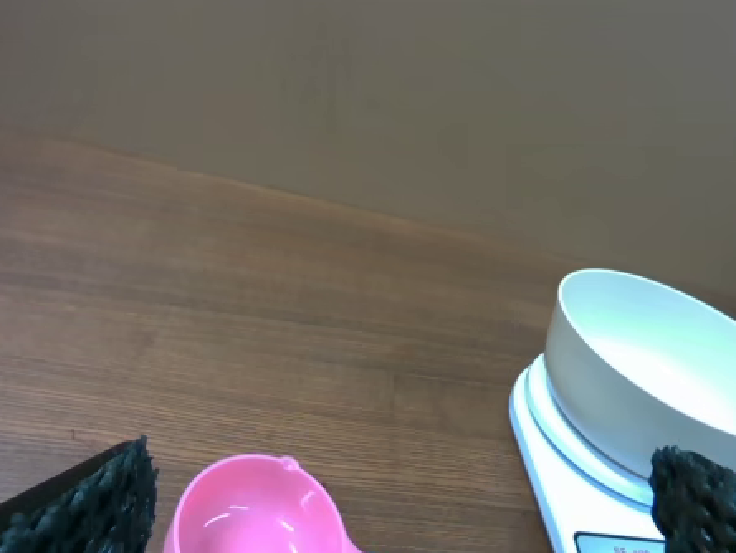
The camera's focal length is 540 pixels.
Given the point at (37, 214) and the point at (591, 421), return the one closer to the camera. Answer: point at (591, 421)
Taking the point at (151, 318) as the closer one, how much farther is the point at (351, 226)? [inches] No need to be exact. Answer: 8
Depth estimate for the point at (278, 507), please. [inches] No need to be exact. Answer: 10
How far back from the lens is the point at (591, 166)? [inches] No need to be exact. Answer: 24
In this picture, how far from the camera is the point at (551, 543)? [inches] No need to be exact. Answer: 11
